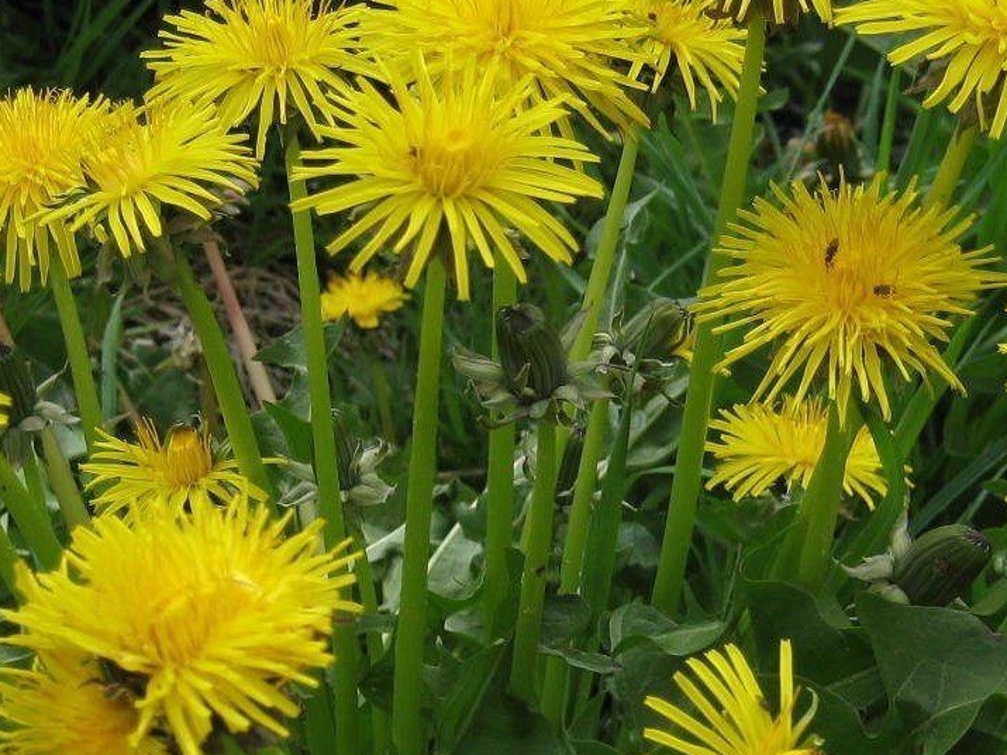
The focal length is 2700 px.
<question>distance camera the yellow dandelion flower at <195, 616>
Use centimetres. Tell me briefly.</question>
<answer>It's roughly 32.3 cm from the lens.</answer>
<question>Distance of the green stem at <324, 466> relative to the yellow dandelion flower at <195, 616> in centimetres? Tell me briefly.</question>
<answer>I'd say 10.5 cm.</answer>
